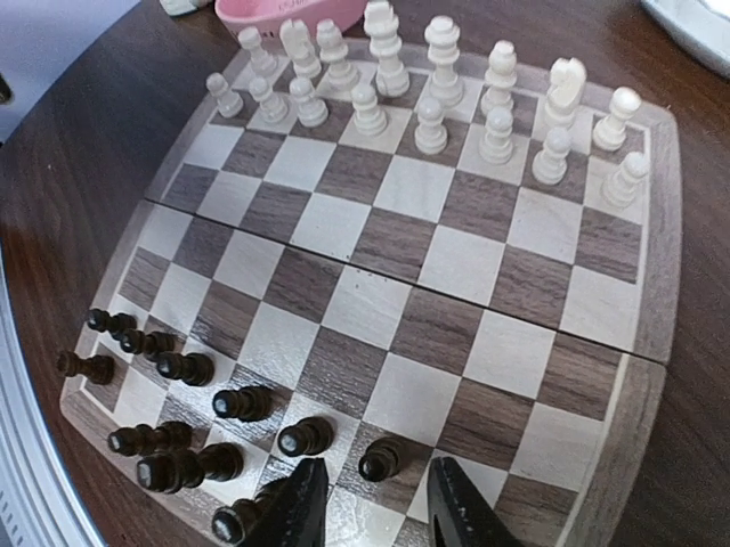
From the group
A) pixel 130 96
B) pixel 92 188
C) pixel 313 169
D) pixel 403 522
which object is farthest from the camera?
pixel 130 96

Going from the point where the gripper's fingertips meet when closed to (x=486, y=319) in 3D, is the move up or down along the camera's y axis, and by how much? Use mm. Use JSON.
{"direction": "up", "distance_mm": 35}

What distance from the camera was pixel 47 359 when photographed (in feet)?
0.71

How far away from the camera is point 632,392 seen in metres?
0.12

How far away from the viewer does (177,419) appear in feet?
0.52

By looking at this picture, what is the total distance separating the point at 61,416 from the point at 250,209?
0.21 metres

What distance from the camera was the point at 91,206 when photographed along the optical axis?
253 millimetres

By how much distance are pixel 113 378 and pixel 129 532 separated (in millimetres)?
101

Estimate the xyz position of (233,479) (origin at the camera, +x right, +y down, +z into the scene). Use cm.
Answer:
(-5.9, 9.0, 14.3)

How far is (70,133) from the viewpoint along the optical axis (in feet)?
0.99

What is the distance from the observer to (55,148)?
11.90 inches

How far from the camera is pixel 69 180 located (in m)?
0.27

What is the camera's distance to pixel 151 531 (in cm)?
16.3

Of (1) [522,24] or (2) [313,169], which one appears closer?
(2) [313,169]

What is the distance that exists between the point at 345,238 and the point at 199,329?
82 mm

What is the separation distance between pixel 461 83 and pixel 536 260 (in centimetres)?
9.7

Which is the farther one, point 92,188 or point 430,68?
point 92,188

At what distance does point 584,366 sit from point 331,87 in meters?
0.19

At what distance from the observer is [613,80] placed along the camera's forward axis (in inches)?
7.96

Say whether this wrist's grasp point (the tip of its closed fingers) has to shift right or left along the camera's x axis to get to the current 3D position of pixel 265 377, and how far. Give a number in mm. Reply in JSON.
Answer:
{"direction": "left", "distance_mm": 47}

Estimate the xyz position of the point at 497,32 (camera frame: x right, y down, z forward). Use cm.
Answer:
(9.1, -17.1, 23.2)

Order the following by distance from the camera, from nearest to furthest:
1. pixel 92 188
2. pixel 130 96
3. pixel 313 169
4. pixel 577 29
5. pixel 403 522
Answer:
1. pixel 403 522
2. pixel 313 169
3. pixel 577 29
4. pixel 92 188
5. pixel 130 96

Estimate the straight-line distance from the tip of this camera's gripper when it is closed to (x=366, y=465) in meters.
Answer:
0.02

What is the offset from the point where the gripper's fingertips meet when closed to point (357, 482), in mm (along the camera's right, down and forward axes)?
(-7, 28, 44)

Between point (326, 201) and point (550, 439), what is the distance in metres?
0.14

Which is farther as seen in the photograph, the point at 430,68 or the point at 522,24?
the point at 522,24

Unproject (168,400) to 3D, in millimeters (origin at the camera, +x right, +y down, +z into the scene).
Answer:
(-97, 63, 162)
